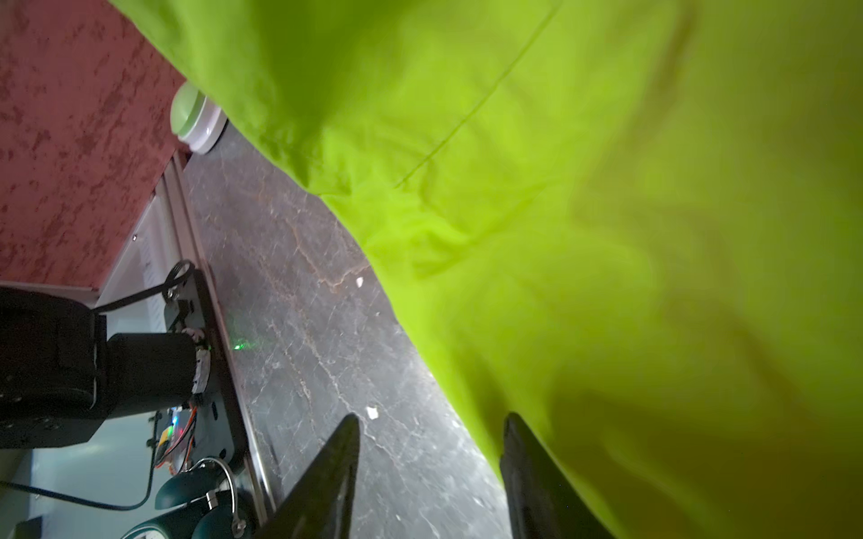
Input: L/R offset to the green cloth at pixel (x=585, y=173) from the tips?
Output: Right by 63 mm.
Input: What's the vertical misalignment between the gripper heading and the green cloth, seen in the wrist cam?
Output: Up by 64 mm.
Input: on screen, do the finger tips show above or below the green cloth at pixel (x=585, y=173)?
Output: Below.
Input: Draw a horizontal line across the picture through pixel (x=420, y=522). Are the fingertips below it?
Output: No.
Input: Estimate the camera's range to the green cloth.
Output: 117 mm.
